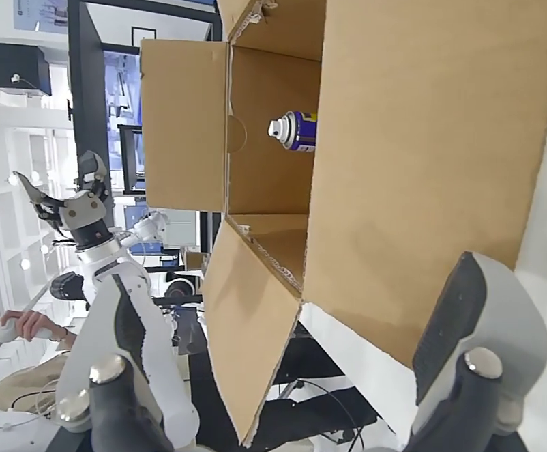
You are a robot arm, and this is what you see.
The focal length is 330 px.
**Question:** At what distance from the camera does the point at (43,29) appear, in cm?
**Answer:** 299.8cm

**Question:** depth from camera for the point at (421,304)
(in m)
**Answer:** 0.153m

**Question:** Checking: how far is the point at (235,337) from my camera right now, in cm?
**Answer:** 30.9cm

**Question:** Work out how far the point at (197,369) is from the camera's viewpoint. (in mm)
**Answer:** 1055mm

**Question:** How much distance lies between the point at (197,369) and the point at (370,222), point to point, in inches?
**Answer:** 40.8in

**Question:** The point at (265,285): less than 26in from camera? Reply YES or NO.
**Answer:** YES

